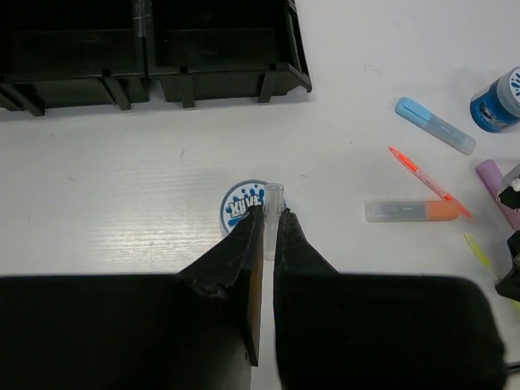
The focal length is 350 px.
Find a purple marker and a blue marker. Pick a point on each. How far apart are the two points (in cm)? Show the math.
Purple marker: pixel (489, 172), depth ≈ 45.4 cm
Blue marker: pixel (409, 109), depth ≈ 45.6 cm
Offset in the image plane ≈ 13.2 cm
Depth offset = 45.6 − 45.4 = 0.2 cm
Total distance = √(offset in the image plane² + depth offset²) = √(13.2² + 0.2²) = 13.2 cm
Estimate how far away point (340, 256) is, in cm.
40.6
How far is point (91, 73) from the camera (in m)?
0.326
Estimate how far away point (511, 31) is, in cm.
54.8
